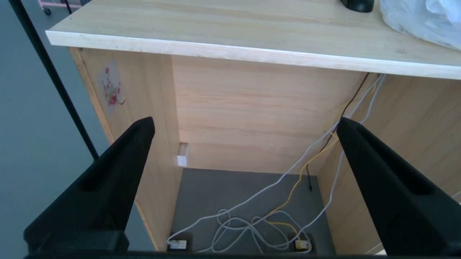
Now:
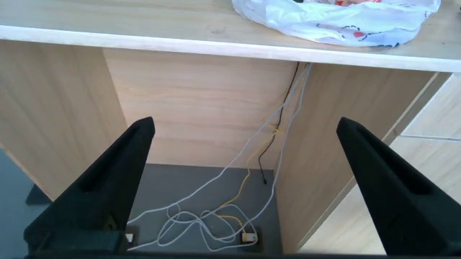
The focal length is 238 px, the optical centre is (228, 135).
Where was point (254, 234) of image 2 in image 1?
[307, 242]
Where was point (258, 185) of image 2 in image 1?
[304, 191]
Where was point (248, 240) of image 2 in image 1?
[301, 248]
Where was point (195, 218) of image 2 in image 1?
[247, 224]
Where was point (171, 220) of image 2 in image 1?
[223, 226]
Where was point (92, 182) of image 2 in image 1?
on the gripper
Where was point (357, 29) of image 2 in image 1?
out of view
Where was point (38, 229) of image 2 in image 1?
on the gripper
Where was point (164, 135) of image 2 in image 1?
[215, 142]
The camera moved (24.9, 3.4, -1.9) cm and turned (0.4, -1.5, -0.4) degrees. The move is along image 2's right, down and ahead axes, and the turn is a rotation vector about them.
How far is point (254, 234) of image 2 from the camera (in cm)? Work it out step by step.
Same point in image 1: (307, 242)
Lens distortion: small
With the camera's turn undone = (307, 242) rotated by (-0.4, 1.5, 0.4) degrees = (313, 246)
Parallax in x = 313 − 254 = 59 px
Pixels from centre = 313 − 228 = 85 px
Depth = (focal length × move right − pixels from centre × move ahead) ÷ parallax = (238 × 24.9 − 85 × (-1.9)) ÷ 59 = (5926.2 − (-161.5)) ÷ 59 = 6087.7 ÷ 59 = 103.2 cm
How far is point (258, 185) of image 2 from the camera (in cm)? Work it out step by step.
Same point in image 1: (304, 191)
Lens distortion: small
With the camera's turn undone = (304, 191) rotated by (-0.4, 1.5, 0.4) degrees = (311, 194)
Parallax in x = 311 − 258 = 53 px
Pixels from centre = 311 − 228 = 83 px
Depth = (focal length × move right − pixels from centre × move ahead) ÷ parallax = (238 × 24.9 − 83 × (-1.9)) ÷ 53 = (5926.2 − (-157.7)) ÷ 53 = 6083.9 ÷ 53 = 114.8 cm
